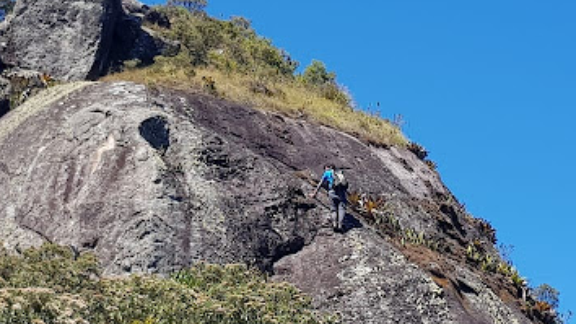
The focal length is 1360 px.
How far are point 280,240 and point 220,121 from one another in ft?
17.8

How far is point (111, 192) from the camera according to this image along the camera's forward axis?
3759cm

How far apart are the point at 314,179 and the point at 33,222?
28.5 ft

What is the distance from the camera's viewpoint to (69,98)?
139ft

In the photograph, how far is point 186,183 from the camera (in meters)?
37.9

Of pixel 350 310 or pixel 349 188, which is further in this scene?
pixel 349 188

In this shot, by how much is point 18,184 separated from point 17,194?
44 centimetres

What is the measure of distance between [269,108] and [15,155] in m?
9.22

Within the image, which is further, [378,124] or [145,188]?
[378,124]

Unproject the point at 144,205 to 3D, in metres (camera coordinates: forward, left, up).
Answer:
(36.73, 3.90, -1.19)

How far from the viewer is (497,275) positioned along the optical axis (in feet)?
139

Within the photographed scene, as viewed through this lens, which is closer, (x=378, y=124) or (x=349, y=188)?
(x=349, y=188)

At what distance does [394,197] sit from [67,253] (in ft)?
44.7

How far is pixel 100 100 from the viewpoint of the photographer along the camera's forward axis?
4153 cm

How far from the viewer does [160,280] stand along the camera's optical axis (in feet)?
99.9

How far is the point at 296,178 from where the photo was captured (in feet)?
133

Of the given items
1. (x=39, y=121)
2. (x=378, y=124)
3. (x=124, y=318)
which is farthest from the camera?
(x=378, y=124)

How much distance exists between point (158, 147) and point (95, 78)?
9.11 m

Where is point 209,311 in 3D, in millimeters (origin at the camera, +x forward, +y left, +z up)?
(28076, 1634, -3101)

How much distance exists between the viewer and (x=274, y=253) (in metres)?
37.7

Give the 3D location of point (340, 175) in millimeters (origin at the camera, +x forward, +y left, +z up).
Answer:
(38452, -1501, -370)

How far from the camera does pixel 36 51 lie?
158ft

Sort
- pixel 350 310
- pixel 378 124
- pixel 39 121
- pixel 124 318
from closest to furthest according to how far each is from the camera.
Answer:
pixel 124 318
pixel 350 310
pixel 39 121
pixel 378 124
